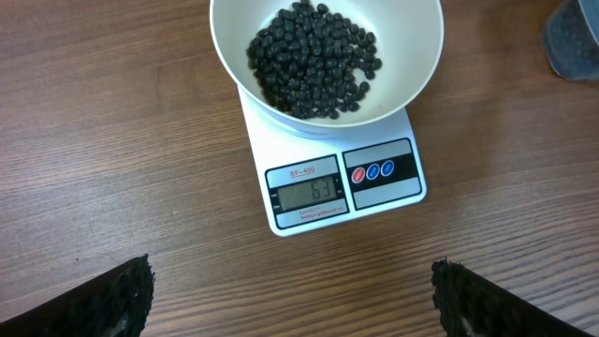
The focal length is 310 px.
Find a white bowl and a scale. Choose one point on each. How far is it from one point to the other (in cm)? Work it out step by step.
White bowl: pixel (404, 21), depth ≈ 25.6 cm
Scale: pixel (338, 179), depth ≈ 28.0 cm
Gap across the image ≈ 14.5 cm
Depth gap = 28.0 − 25.6 = 2.4 cm
Total distance = √(gap across the image² + depth gap²) = √(14.5² + 2.4²) = 14.7 cm
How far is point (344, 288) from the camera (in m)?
0.282
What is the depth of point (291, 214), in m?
0.273
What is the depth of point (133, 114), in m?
0.296
